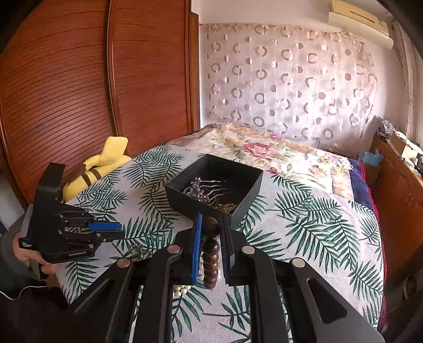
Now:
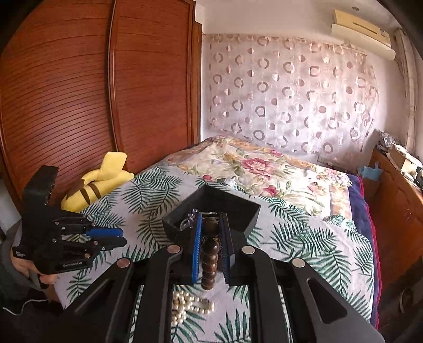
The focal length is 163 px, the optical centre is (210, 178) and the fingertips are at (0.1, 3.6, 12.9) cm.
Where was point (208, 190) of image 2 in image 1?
[210, 160]
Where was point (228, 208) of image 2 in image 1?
[231, 177]
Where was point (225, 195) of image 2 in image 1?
[227, 163]
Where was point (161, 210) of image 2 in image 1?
[164, 182]
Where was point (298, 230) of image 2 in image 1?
[302, 199]
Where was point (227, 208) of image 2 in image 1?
[230, 177]
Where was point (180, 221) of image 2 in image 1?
[183, 189]
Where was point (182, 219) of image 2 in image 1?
[185, 188]
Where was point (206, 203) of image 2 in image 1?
[209, 173]
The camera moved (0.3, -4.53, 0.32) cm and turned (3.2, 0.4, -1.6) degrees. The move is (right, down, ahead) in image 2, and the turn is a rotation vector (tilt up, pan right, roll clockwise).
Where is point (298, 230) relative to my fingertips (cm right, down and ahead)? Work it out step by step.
In image 1: (302, 199)
Lens distortion: too large to triangulate
Depth by eye ~ 29.7 cm
Right of the camera ~ 18.5 cm
Down from the camera ~ 11.2 cm
Offset = (right, down, depth) - fingertips = (18.5, 11.2, 29.7) - (0.1, 3.6, 12.9) = (18.4, 7.6, 16.8) cm
If I closed now, would that point be between the fingertips? no
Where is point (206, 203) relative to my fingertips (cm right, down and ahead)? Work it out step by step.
In image 1: (209, 173)
Lens distortion: small
Without the rotation = (209, 173) rotated by (-3.2, -0.4, 1.6) degrees = (208, 182)
Disparity in y = 182 - 203 = -21 px
Pixels from centre = 182 - 178 = 4 px
Depth = (focal length * move down - pixels from centre * move ahead) / disparity = (163 * (-4.53) - 4 * 0.32) / (-21) = (-738.39 - 1.28) / (-21) = -739.67 / (-21) = 35.2 cm
Right of the camera ~ -0.9 cm
Down from the camera ~ 5.6 cm
Offset = (right, down, depth) - fingertips = (-0.9, 5.6, 35.2) - (0.1, 3.6, 12.9) = (-1.0, 2.0, 22.3) cm
If I closed now, would that point be between the fingertips? no
